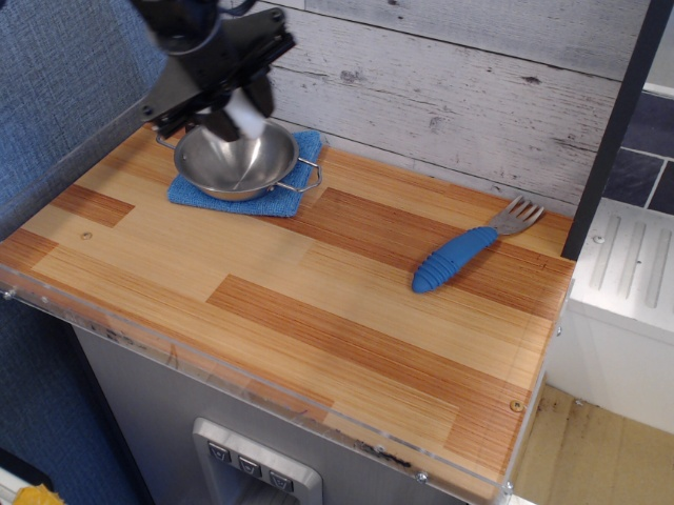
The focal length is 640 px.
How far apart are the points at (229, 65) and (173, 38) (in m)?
0.044
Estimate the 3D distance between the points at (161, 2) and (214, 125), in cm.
10.6
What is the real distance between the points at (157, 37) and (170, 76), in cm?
4.7
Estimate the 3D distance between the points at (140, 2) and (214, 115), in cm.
9.6
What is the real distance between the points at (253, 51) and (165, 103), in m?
0.059
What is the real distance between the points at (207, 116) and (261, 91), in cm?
3.9
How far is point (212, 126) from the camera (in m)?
0.399
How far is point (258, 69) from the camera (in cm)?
38.6
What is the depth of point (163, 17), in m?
0.313
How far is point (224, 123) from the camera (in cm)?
40.5
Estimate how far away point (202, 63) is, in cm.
35.1
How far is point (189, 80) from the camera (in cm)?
37.4
